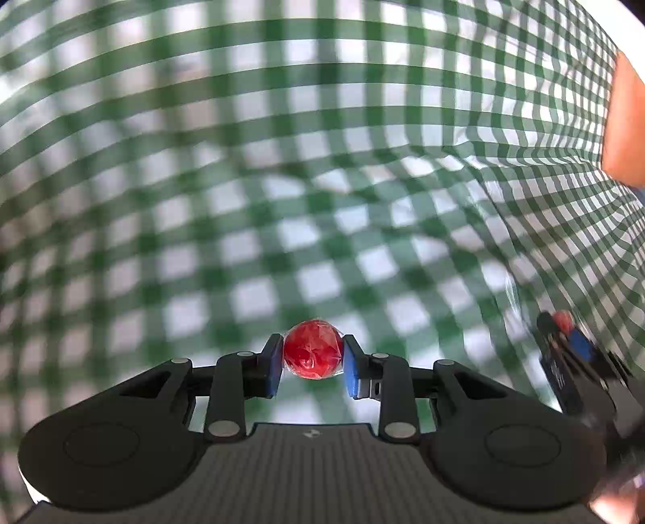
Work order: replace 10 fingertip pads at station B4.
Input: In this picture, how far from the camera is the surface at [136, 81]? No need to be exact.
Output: 22cm
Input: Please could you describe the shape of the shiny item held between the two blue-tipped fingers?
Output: It is round, like a small ball.
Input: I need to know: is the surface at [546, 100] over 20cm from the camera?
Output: Yes
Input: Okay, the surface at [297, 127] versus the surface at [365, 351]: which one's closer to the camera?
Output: The surface at [365, 351]
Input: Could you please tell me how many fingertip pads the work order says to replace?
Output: 10 pads
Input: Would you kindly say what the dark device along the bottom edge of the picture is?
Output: A robot gripper
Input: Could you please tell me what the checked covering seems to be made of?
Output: Woven fabric
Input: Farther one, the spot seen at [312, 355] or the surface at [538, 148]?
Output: The surface at [538, 148]
